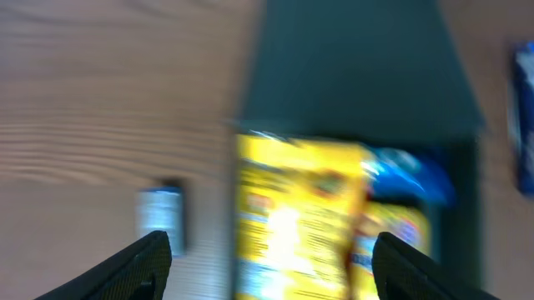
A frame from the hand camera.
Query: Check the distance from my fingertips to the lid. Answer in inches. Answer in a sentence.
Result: The Euclidean distance from the gripper fingertips to the lid is 7.9in.
